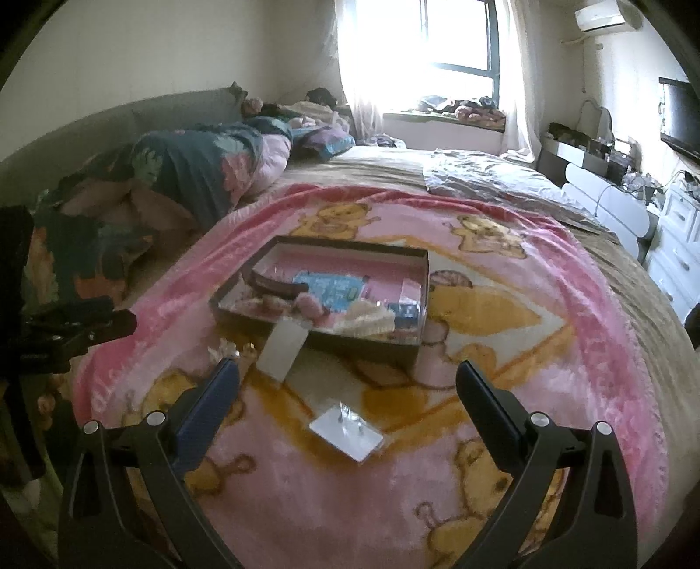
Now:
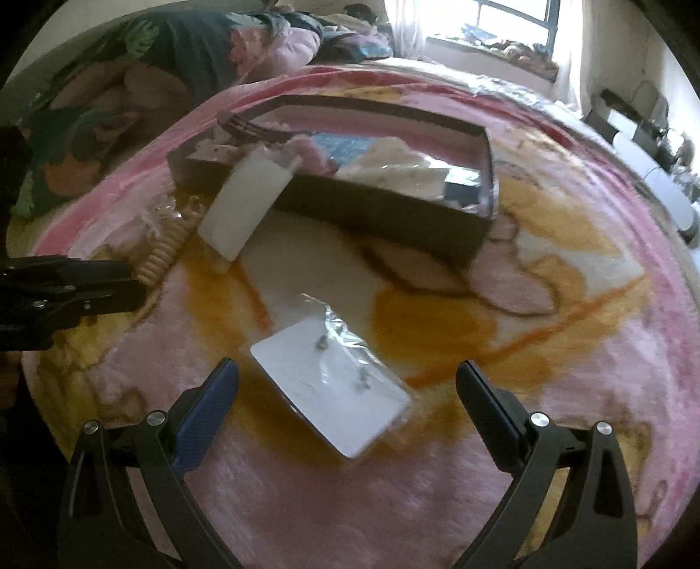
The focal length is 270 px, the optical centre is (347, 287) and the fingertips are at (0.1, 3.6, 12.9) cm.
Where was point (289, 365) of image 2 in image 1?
[328, 430]
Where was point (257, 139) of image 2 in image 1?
[271, 291]
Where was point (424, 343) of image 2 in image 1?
[388, 412]
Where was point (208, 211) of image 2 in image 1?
[260, 354]
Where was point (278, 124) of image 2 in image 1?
[282, 274]
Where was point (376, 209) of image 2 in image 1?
[357, 346]
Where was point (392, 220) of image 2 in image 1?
[366, 351]
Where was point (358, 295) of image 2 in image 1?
[353, 393]
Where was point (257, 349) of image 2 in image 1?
[311, 426]
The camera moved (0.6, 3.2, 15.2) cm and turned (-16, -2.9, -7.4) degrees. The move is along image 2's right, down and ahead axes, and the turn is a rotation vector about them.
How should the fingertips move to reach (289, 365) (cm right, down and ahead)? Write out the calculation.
Same point in image 1: (328, 430)
Lens distortion: large, but it has little effect on this depth
Without the rotation = (328, 430) rotated by (16, 2.9, 7.4) degrees = (331, 341)
Disparity in x = 331 − 289 = 42 px
Pixels from centre = 331 − 347 = -16 px
Depth = (focal length × move right − pixels from centre × move ahead) ÷ disparity = (270 × 0.6 − (-16) × 15.2) ÷ 42 = (162 − (-243.2)) ÷ 42 = 405.2 ÷ 42 = 9.6 cm
Right of the camera ≈ -2.2 cm
Down from the camera ≈ 2.9 cm
Offset = (right, down, depth) − fingertips = (-2.2, 2.9, 9.6) − (0.1, 3.6, 12.9) = (-2.3, -0.7, -3.3) cm
Between the fingers? maybe
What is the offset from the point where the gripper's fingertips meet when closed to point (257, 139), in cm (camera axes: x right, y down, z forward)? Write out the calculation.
Same point in image 1: (271, 291)
Lens distortion: too large to triangulate
Estimated depth ≈ 22.6 cm
Right of the camera ≈ -8.9 cm
Down from the camera ≈ -14.6 cm
Offset = (right, down, depth) − fingertips = (-8.9, -14.6, 22.6) − (0.1, 3.6, 12.9) = (-9.0, -18.2, 9.7) cm
Between the fingers? no
